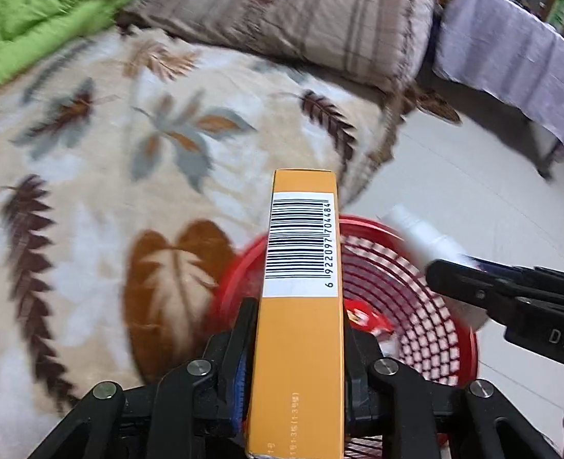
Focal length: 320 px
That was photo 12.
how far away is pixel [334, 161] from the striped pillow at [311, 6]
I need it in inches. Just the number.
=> 11.0
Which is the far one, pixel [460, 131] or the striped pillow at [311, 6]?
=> pixel [460, 131]
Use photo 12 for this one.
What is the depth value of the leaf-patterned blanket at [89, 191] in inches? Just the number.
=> 9.6
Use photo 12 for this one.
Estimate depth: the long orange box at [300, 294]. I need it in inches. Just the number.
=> 3.6
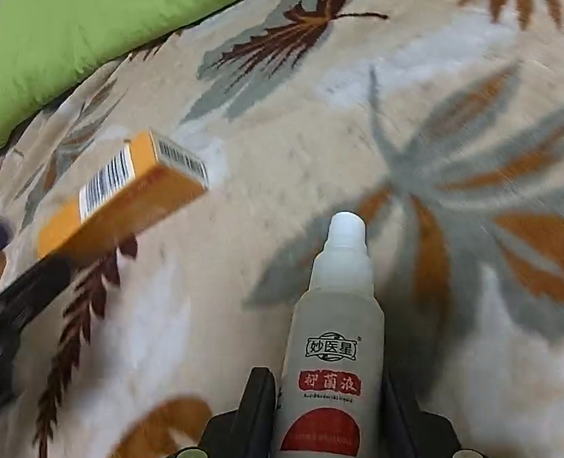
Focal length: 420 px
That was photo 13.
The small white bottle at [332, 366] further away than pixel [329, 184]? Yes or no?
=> No.
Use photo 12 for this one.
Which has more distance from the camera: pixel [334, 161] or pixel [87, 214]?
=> pixel [334, 161]
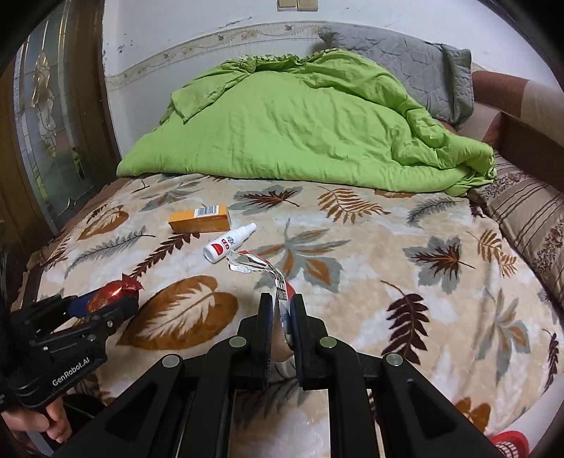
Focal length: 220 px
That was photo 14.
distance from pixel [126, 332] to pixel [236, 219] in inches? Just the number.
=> 10.9
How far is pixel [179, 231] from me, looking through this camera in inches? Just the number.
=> 14.4
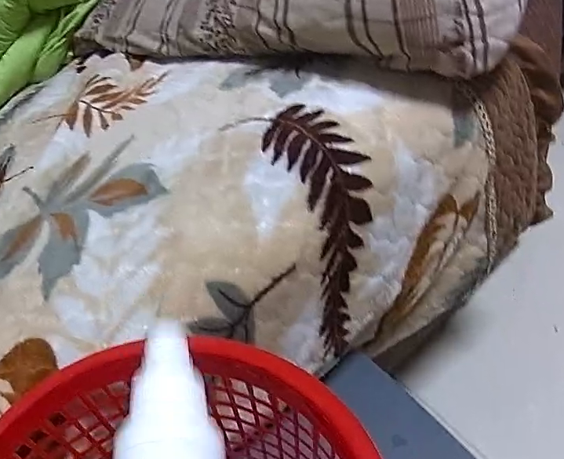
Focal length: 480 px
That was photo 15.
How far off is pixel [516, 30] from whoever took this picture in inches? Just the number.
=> 14.0
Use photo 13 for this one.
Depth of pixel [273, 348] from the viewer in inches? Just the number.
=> 6.2
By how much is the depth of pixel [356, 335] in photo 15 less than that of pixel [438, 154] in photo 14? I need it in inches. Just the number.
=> 3.1
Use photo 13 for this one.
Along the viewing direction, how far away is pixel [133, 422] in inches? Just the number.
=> 7.0
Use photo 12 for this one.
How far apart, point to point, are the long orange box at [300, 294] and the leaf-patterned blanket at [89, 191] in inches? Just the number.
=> 9.4
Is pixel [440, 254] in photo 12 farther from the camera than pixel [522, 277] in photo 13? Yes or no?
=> Yes.
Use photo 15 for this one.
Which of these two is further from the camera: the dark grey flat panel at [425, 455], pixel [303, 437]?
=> dark grey flat panel at [425, 455]
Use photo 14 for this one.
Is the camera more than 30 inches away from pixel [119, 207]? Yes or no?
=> No.
